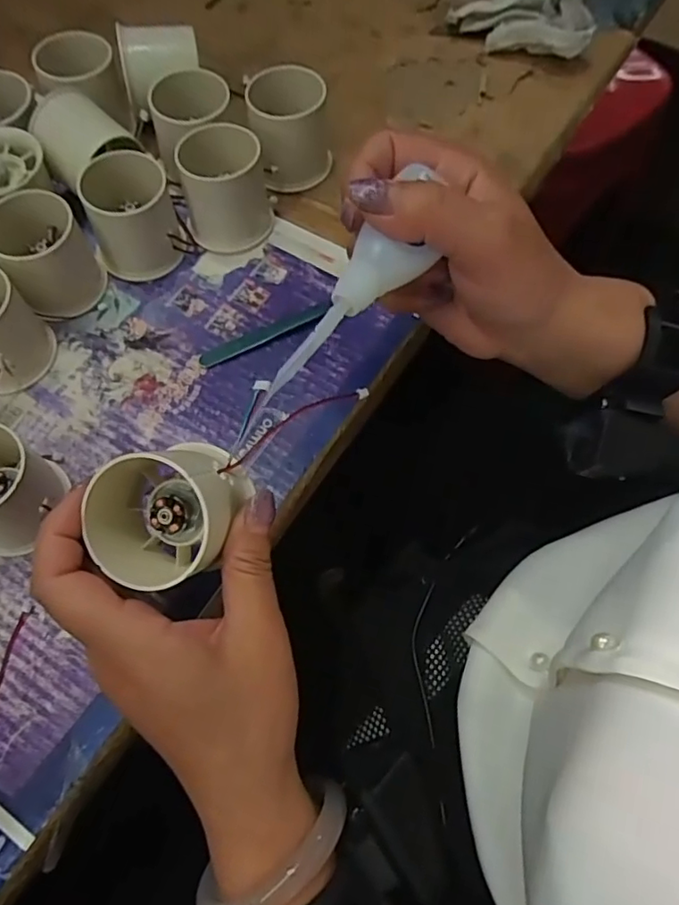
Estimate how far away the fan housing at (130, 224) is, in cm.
35.5
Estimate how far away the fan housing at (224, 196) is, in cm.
36.2
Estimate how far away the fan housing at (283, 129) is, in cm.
38.1
